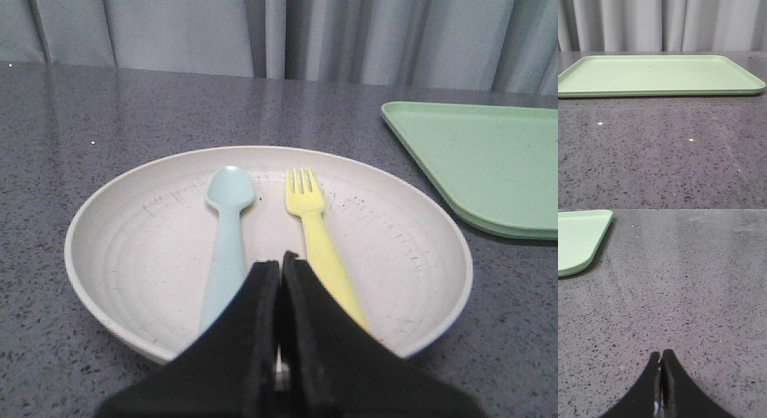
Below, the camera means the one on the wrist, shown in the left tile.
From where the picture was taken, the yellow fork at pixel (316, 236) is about 9.6 inches away.
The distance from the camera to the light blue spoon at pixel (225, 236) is 9.3 inches.
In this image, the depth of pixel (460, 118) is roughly 19.4 inches.
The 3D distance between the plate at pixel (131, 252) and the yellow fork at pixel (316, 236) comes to 4.0 inches.
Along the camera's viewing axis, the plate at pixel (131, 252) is 9.1 inches out.
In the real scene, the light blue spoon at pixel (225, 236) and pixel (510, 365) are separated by 5.8 inches, point to point.
